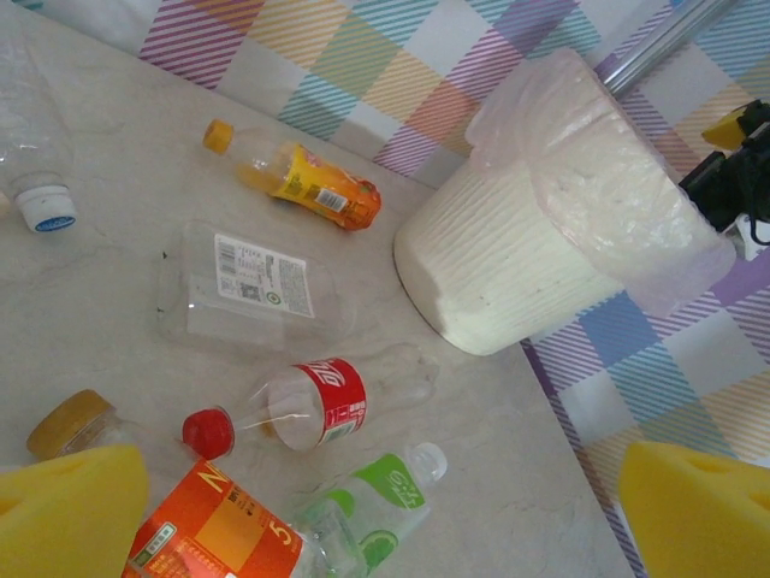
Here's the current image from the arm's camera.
Horizontally in the image, which side of the gripper is the orange label at (209, 530) on?
Left
Would carrying the orange label at (209, 530) to the orange bottle move it farther from the camera or closer to the camera?
Farther
Measured from the camera, is the white label at (258, 276) closer or farther than the orange label at (209, 530)?
Farther
Would moving the gripper left take it toward the orange bottle?
Yes
Compared with the orange label at (209, 530), is the orange bottle down or up in the picture?
Up
Judging by the image, which way, down or up, should the white label at (258, 276) go to reach the orange label at (209, 530)?
Down
In the camera image, which side of the gripper is the white label at (258, 276) on: left or right?
Left
